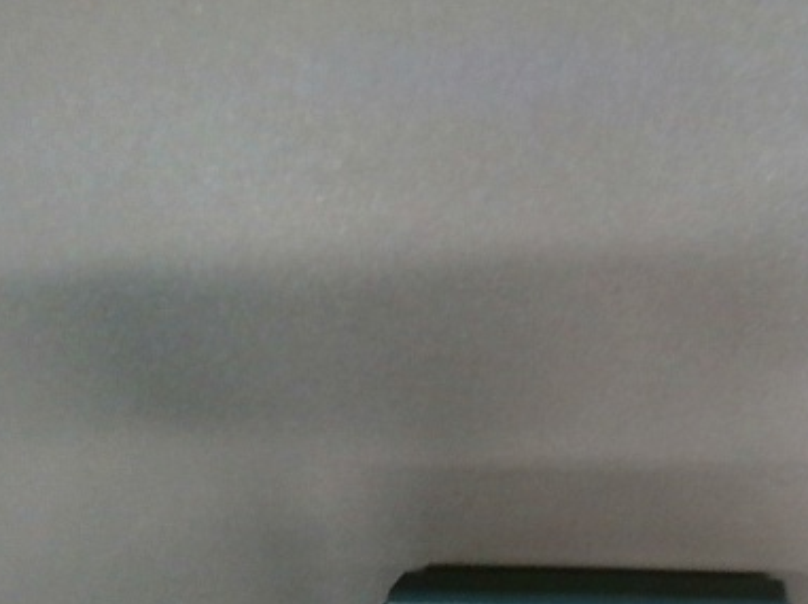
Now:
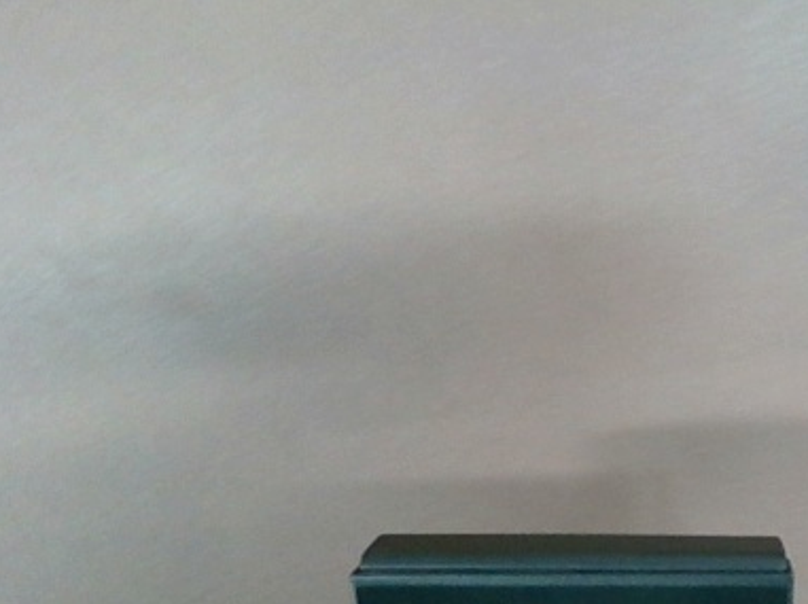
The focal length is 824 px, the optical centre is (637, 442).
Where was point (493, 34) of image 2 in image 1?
out of view
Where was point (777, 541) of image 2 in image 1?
moved
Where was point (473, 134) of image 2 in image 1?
out of view
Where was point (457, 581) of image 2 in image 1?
moved
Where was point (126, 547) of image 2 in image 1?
[441, 383]
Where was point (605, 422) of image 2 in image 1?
out of view
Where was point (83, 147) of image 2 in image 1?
out of view
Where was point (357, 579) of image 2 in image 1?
moved
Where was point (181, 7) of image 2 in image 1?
out of view
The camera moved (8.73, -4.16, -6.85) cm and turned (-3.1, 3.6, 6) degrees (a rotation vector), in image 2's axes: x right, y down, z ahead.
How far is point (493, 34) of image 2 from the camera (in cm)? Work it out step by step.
Same point in image 1: out of view, so can't triangulate
Estimated depth ≈ 17.6 cm
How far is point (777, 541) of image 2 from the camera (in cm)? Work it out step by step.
Same point in image 1: it moved, so can't triangulate
Estimated depth ≈ 13.5 cm
